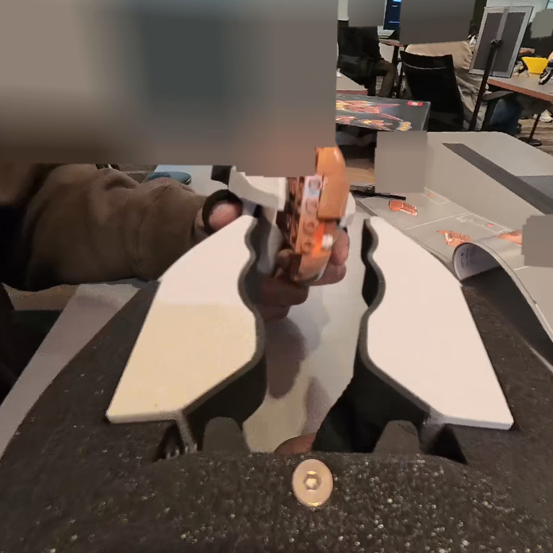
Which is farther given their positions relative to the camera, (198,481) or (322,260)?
(322,260)

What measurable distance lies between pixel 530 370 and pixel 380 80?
161.13 inches

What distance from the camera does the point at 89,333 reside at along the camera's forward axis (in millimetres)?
305

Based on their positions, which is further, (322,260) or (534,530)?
(322,260)

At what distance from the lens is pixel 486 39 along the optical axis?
157.5cm

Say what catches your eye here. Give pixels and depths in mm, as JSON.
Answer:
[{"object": "open instruction booklet", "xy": [546, 299], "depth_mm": 265}, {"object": "Lego box", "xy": [382, 113], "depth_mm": 590}]

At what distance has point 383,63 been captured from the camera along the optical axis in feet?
11.109

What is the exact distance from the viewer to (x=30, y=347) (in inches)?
13.99

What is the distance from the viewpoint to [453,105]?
173.2cm

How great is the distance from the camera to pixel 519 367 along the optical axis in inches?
2.71

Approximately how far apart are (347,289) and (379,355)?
266 millimetres

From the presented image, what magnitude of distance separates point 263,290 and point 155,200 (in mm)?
151

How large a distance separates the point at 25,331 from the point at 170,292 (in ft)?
1.120

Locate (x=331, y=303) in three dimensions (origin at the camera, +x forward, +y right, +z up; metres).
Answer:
(0.320, 0.054, -0.023)

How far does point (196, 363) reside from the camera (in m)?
0.075

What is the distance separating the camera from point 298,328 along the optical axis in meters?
0.299

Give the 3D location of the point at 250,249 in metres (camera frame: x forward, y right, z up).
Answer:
(0.107, -0.007, 0.009)

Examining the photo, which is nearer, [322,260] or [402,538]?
[402,538]
